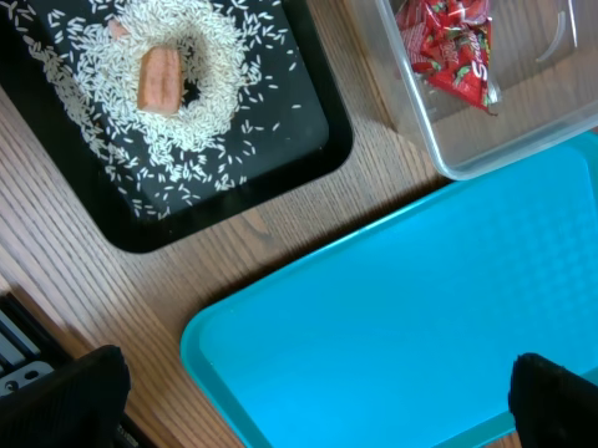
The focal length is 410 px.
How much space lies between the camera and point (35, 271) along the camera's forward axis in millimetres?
328

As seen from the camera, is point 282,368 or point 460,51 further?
point 282,368

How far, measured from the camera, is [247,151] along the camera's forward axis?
1.015 feet

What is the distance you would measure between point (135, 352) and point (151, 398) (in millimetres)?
54

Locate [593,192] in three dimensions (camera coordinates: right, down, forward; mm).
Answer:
(270, -29, 353)

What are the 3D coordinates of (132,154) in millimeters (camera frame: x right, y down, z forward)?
(-121, -50, 301)

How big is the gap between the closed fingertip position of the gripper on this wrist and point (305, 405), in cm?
34.0

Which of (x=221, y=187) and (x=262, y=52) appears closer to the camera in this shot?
(x=262, y=52)

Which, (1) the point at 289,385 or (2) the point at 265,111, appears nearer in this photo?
(2) the point at 265,111

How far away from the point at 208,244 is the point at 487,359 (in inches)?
12.04

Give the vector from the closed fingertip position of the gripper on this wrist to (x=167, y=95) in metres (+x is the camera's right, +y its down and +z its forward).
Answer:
(-0.085, -0.113, 0.158)

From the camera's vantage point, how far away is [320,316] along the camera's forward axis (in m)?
0.368

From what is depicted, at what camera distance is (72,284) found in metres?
0.335

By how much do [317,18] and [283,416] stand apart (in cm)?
35.9

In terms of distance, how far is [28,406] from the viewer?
0.067 m

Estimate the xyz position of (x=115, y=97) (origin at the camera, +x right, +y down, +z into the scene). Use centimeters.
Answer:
(-12.6, -8.7, 28.6)

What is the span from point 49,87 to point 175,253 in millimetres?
145

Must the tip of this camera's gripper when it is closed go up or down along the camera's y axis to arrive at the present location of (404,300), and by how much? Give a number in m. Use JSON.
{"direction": "down", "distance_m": 0.037}

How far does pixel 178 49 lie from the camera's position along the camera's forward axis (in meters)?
0.279

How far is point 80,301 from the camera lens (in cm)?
34.1

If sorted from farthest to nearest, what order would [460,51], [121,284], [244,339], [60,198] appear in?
1. [244,339]
2. [121,284]
3. [60,198]
4. [460,51]

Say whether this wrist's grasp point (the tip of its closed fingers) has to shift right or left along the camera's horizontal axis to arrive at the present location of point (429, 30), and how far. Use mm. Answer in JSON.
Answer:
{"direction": "right", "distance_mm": 77}

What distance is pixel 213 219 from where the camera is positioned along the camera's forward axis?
30.7 centimetres

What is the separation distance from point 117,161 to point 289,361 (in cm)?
22.9

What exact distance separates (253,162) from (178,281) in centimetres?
12.0

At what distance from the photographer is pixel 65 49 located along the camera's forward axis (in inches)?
10.75

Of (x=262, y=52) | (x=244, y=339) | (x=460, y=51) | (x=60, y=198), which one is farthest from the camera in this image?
(x=244, y=339)
